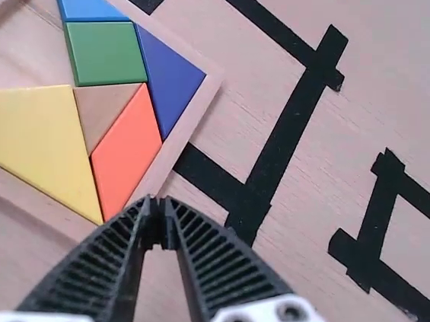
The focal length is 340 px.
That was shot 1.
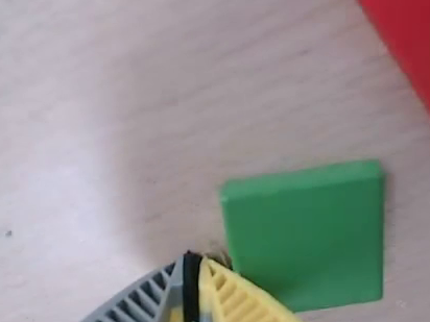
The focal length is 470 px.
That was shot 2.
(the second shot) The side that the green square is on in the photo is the right.
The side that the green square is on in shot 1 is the left.
